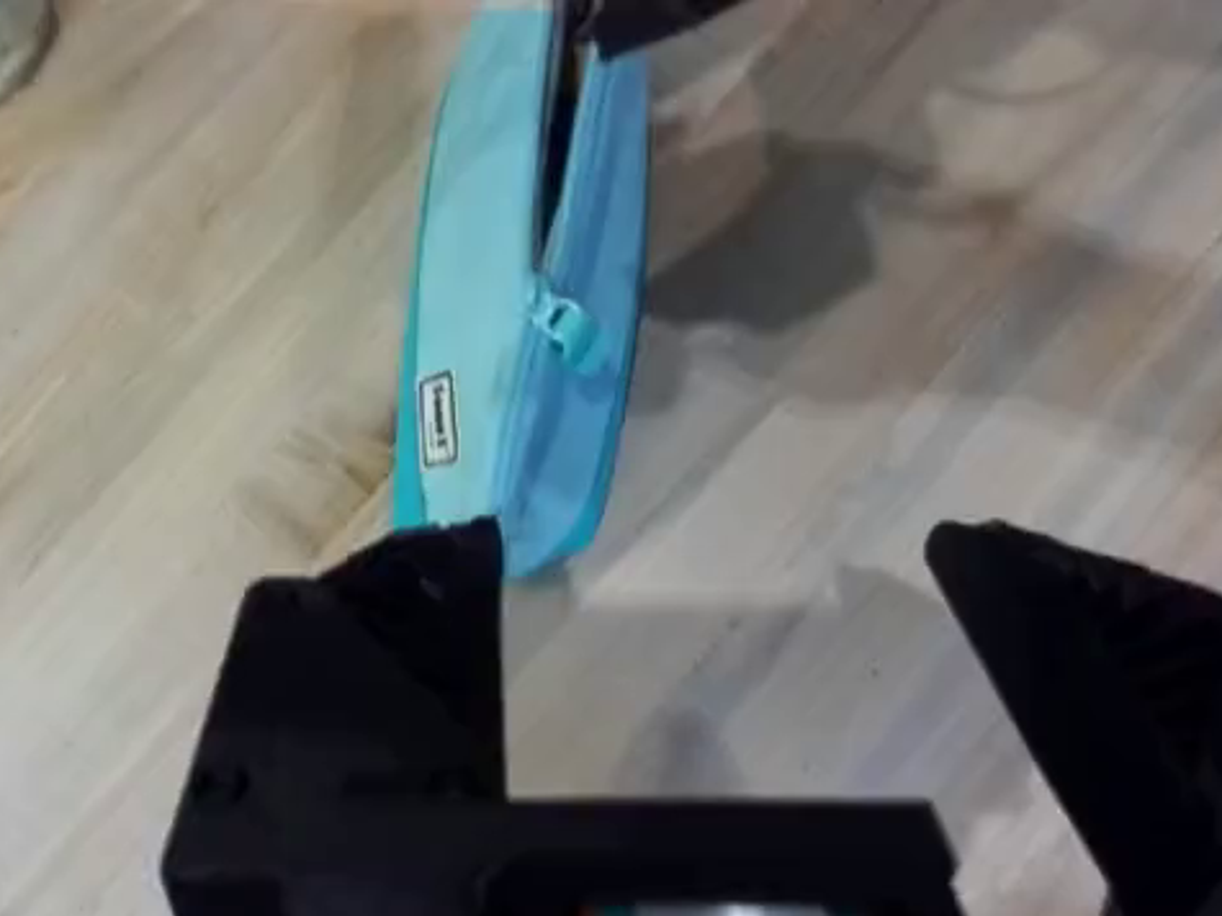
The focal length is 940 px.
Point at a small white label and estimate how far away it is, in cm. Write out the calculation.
Pixel: (441, 438)
Edge pixels: (435, 374), (440, 464)
Size in pixels = √((440 − 435)² + (464 − 374)²) = 90 px
Physical size ≈ 3.2 cm
Depth = focal length × physical size ÷ size in pixels = 940 × 3.2 ÷ 90 = 33.4 cm
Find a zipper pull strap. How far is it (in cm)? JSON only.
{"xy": [567, 322], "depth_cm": 27.2}
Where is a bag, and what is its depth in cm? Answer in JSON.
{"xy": [526, 294], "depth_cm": 27.6}
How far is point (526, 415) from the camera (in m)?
0.277
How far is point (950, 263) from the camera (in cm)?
35.9
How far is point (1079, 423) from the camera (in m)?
0.339
